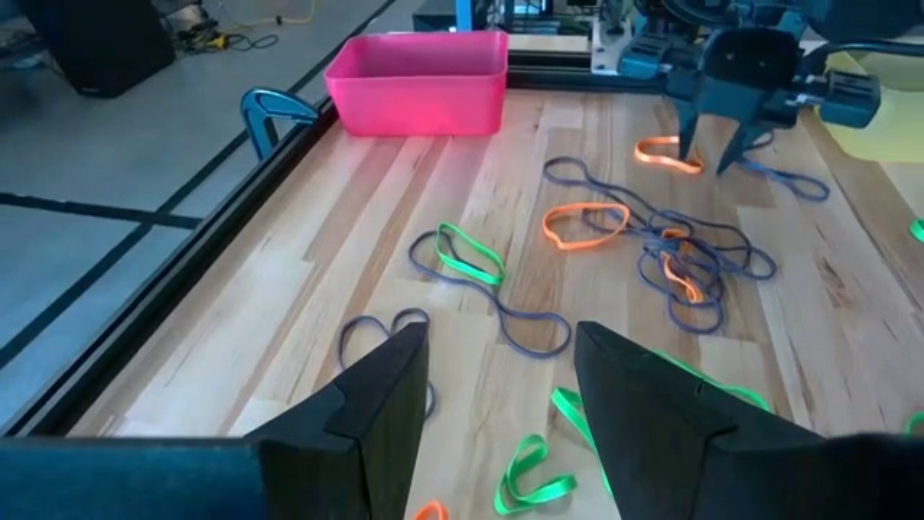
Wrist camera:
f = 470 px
Input: Compared with 100 millimeters, is the pink basket at (x=415, y=84) narrower? Format: JSON
Output: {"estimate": false}
Input: Relative to the yellow basket at (x=887, y=142), tell me if the pink basket at (x=415, y=84) is right or left in the image. Format: JSON
Output: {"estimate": "left"}
